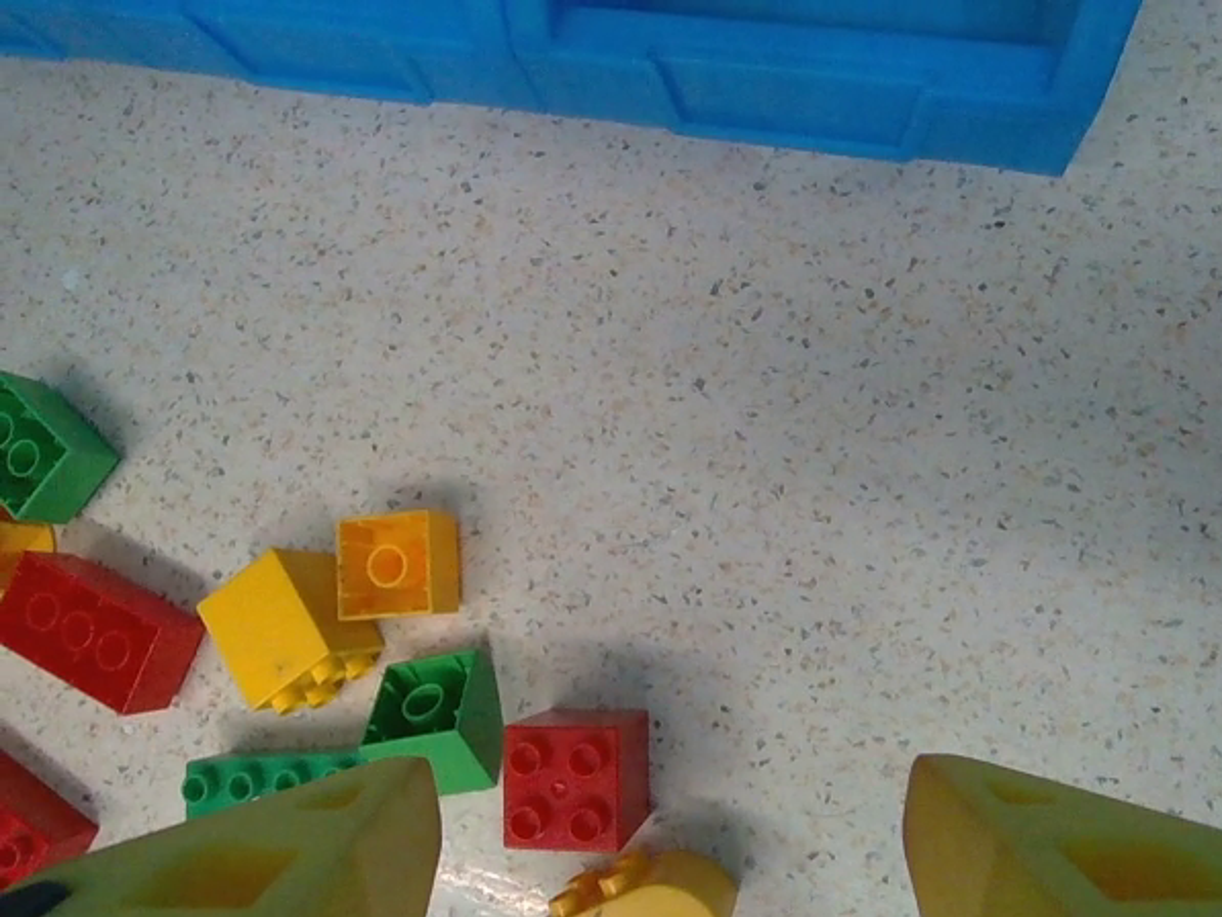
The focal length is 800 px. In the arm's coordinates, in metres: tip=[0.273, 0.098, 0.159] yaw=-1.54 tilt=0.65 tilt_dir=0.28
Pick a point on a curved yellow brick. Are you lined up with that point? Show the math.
Curved yellow brick: at (643, 911)
Going straight down, the gripper lands at: (761, 697)
Error right in the image: about -0.030 m
Error up in the image: about -0.052 m
Image right, in the arm's axes = (cos(yaw), sin(yaw)) = (cos(-1.54), sin(-1.54)) = (0.031, -1.000)
Image up, in the arm's axes = (-sin(yaw), cos(yaw)) = (1.000, 0.031)
Move = error right * image right + error up * image up = -0.030 * (0.031, -1.000) + (-0.052) * (1.000, 0.031) = (-0.053, 0.028) m
New position = tip + move = (0.273, 0.098) + (-0.053, 0.028) = (0.220, 0.126) m
Length of the move = sqrt((-0.053)^2 + 0.028^2) = 0.060 m
Lined up (within 0.02 m)? 0.060 >= 0.02, so no
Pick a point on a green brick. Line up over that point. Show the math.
Green brick: at (234, 778)
Going straight down, the gripper lands at: (761, 697)
Error right in the image: about -0.159 m
Error up in the image: about -0.024 m
Image right, in the arm's axes = (cos(yaw), sin(yaw)) = (cos(-1.54), sin(-1.54)) = (0.031, -1.000)
Image up, in the arm's axes = (-sin(yaw), cos(yaw)) = (1.000, 0.031)
Move = error right * image right + error up * image up = -0.159 * (0.031, -1.000) + (-0.024) * (1.000, 0.031) = (-0.029, 0.158) m
New position = tip + move = (0.273, 0.098) + (-0.029, 0.158) = (0.244, 0.256) m
Length of the move = sqrt((-0.029)^2 + 0.158^2) = 0.161 m
Already lined up (within 0.02 m)? 0.161 >= 0.02, so no
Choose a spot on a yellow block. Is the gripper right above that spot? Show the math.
Yellow block: at (289, 653)
Going straight down, the gripper lands at: (761, 697)
Error right in the image: about -0.136 m
Error up in the image: about 0.014 m
Image right, in the arm's axes = (cos(yaw), sin(yaw)) = (cos(-1.54), sin(-1.54)) = (0.031, -1.000)
Image up, in the arm's axes = (-sin(yaw), cos(yaw)) = (1.000, 0.031)
Move = error right * image right + error up * image up = -0.136 * (0.031, -1.000) + 0.014 * (1.000, 0.031) = (0.010, 0.136) m
New position = tip + move = (0.273, 0.098) + (0.010, 0.136) = (0.283, 0.234) m
Length of the move = sqrt(0.010^2 + 0.136^2) = 0.136 m
Lined up (within 0.02 m)? 0.136 >= 0.02, so no
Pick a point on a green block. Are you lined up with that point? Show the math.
Green block: at (56, 459)
Going straight down, the gripper lands at: (761, 697)
Error right in the image: about -0.243 m
Error up in the image: about 0.082 m
Image right, in the arm's axes = (cos(yaw), sin(yaw)) = (cos(-1.54), sin(-1.54)) = (0.031, -1.000)
Image up, in the arm's axes = (-sin(yaw), cos(yaw)) = (1.000, 0.031)
Move = error right * image right + error up * image up = -0.243 * (0.031, -1.000) + 0.082 * (1.000, 0.031) = (0.074, 0.246) m
New position = tip + move = (0.273, 0.098) + (0.074, 0.246) = (0.347, 0.344) m
Length of the move = sqrt(0.074^2 + 0.246^2) = 0.257 m
Lined up (within 0.02 m)? 0.257 >= 0.02, so no
